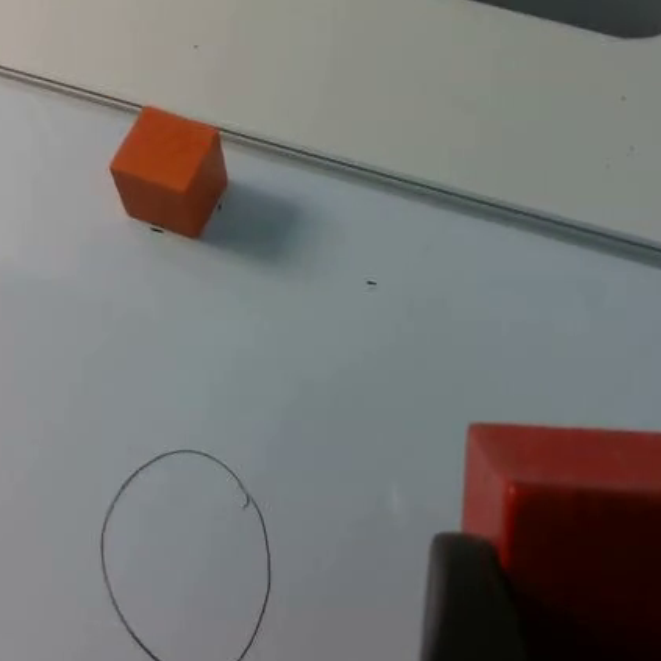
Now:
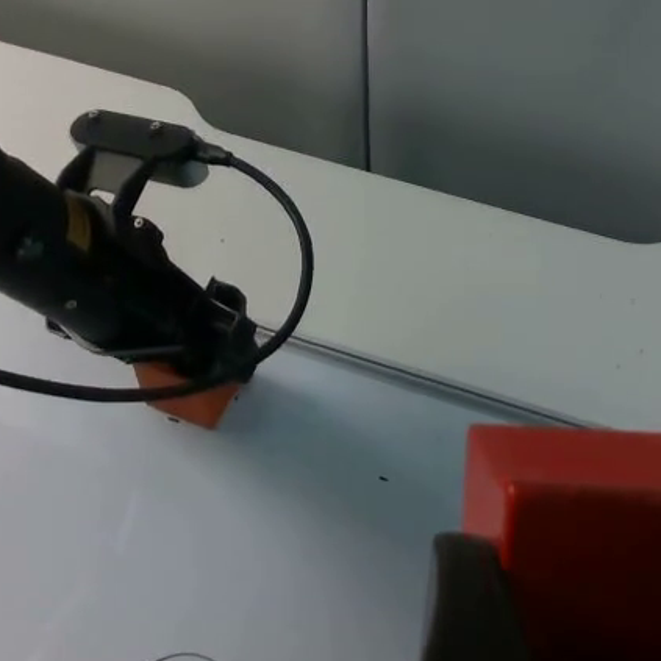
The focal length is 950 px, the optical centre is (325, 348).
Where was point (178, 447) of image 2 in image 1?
[164, 257]
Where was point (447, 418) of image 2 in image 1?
[434, 220]
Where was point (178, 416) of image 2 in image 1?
[162, 227]
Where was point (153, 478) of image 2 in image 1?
[141, 288]
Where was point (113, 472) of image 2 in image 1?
[100, 283]
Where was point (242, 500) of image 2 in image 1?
[231, 307]
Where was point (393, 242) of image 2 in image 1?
[376, 42]
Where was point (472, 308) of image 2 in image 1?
[459, 108]
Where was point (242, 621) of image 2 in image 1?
[237, 420]
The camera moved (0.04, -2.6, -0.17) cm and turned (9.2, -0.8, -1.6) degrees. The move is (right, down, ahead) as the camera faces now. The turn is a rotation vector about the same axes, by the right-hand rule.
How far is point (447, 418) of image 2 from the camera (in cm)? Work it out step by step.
Same point in image 1: (434, 220)
Lens distortion: small
Without the rotation = (434, 220) rotated by (-9.2, 0.8, 1.6) degrees = (448, 376)
Shift in y = 376 - 418 = -42 px
Pixels from centre = 376 - 348 = 28 px
Depth = (focal length * move down - pixels from centre * move ahead) / shift = (950 * (-2.6) - 28 * (-0.17)) / (-42) = (-2470 - (-4.76)) / (-42) = -2465.24 / (-42) = 58.7 cm
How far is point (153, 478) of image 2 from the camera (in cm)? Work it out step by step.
Same point in image 1: (141, 288)
Lens distortion: small
Without the rotation = (141, 288) rotated by (-9.2, 0.8, 1.6) degrees = (154, 436)
Shift in y = 436 - 478 = -42 px
Pixels from centre = 436 - 348 = 88 px
Depth = (focal length * move down - pixels from centre * move ahead) / shift = (950 * (-2.6) - 88 * (-0.17)) / (-42) = (-2470 - (-14.96)) / (-42) = -2455.04 / (-42) = 58.5 cm
